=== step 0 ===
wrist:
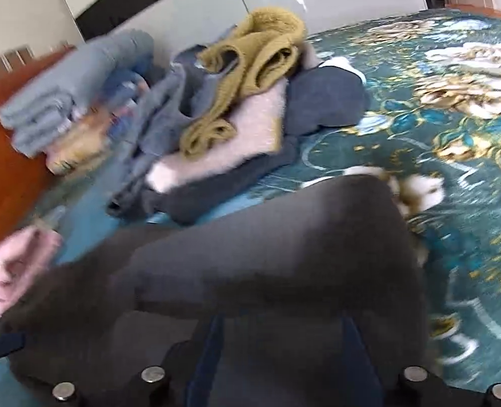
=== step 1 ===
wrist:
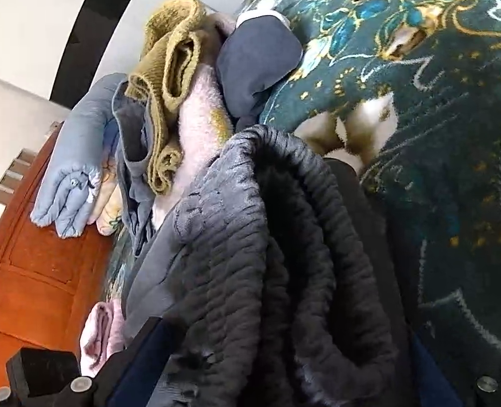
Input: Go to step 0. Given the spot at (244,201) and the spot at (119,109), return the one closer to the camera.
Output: spot at (244,201)
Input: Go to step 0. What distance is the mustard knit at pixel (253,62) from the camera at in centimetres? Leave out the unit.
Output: 36.3
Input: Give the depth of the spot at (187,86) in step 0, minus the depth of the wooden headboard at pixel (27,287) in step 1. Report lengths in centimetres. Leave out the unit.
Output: -60.9
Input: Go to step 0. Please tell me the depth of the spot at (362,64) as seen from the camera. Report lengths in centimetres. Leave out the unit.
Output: 60.2
